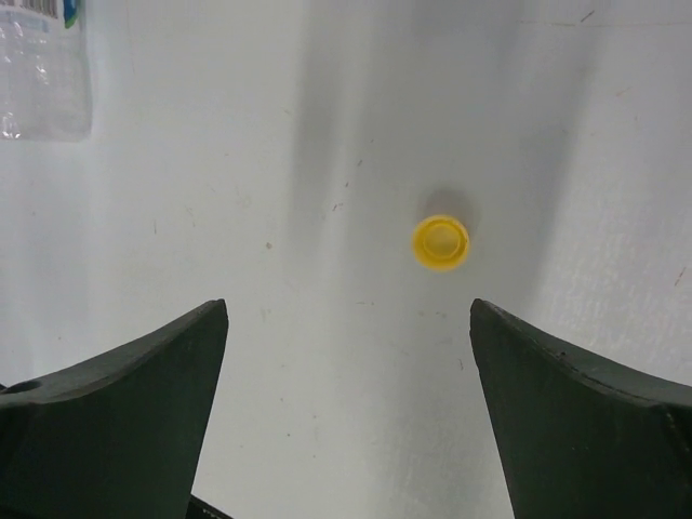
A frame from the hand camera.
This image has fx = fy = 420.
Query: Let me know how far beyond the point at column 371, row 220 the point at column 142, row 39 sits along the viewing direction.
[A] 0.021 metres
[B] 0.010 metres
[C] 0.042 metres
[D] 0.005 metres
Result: C
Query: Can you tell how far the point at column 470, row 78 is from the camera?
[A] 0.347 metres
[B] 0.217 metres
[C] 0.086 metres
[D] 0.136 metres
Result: B
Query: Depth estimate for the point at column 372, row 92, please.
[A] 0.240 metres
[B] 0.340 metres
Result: A
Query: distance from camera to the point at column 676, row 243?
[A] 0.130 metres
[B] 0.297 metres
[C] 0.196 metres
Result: C
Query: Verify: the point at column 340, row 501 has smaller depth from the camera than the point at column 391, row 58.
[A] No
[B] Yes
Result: A
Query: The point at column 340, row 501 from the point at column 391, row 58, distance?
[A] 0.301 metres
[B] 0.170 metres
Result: A
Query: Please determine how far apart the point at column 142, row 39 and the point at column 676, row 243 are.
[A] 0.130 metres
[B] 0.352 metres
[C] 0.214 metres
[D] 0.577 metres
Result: B
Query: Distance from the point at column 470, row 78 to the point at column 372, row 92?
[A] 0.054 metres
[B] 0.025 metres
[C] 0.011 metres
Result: A
